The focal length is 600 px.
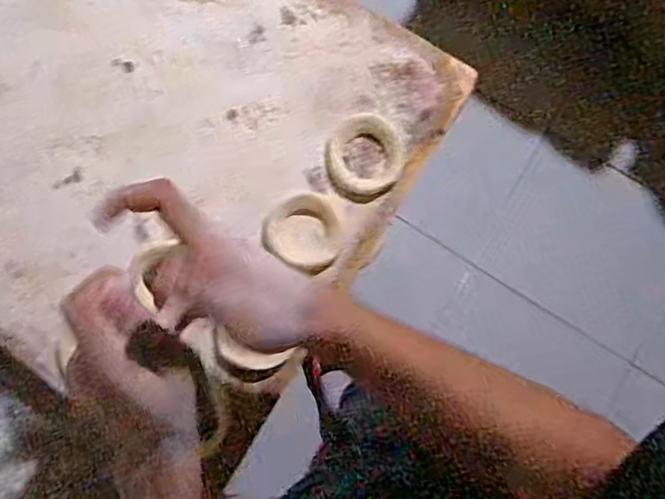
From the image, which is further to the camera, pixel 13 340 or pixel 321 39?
pixel 321 39

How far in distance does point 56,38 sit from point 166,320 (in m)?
0.335

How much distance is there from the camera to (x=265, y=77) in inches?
20.53

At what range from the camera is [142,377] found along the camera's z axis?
328mm

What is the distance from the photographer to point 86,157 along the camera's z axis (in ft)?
1.603

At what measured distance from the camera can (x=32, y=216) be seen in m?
0.477

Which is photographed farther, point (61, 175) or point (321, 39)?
point (321, 39)

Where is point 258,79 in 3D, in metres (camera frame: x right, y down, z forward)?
(-0.067, -0.153, 0.520)

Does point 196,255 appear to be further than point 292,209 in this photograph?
No

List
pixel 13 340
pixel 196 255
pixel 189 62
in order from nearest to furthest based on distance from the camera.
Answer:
pixel 196 255
pixel 13 340
pixel 189 62

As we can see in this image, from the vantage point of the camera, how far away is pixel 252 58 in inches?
20.57

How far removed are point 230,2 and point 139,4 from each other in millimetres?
86

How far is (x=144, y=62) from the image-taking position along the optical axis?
0.509m

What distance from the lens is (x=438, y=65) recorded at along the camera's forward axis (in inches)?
21.54

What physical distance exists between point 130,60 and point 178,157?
105mm

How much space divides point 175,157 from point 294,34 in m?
0.155

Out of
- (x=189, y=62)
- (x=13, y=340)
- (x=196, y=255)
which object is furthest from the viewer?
(x=189, y=62)

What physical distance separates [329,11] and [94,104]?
22.9 cm

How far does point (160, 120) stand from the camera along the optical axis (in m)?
0.504

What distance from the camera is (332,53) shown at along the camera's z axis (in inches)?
20.94

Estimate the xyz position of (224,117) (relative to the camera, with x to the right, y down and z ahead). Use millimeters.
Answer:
(-96, -118, 512)

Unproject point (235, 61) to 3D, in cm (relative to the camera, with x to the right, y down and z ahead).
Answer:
(-8.8, -17.1, 52.1)

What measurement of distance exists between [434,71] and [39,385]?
0.432 meters
